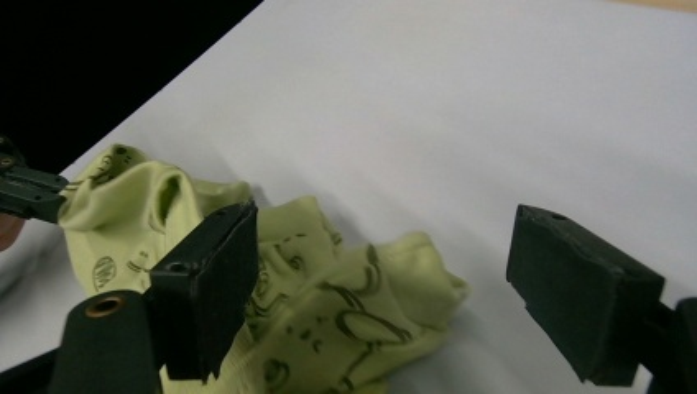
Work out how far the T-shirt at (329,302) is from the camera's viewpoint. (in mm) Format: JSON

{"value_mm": 144}

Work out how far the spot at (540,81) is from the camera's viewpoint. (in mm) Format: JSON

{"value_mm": 209}

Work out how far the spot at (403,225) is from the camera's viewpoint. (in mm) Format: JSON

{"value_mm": 194}

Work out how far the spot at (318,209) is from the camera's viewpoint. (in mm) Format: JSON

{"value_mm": 201}

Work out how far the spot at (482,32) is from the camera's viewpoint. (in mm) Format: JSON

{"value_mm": 251}

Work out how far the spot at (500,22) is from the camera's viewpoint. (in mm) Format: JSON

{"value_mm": 250}

